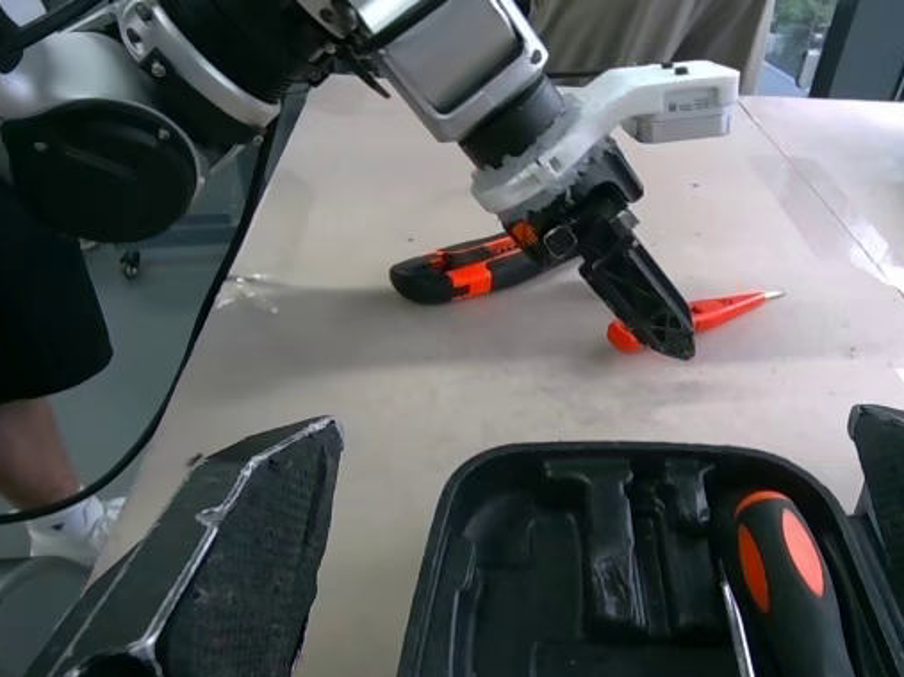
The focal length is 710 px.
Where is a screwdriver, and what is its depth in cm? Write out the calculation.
Location: (788, 579)
Edges: (775, 648), (841, 626)
Size in the image = sqrt((841 - 775)**2 + (648 - 626)**2) = 70 px
Real size ~ 2.1 cm
Depth = focal length * real size / size in the image = 710 * 2.1 / 70 = 21.3 cm
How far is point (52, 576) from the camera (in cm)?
34.9
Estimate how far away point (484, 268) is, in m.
0.371
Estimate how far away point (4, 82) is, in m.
0.241
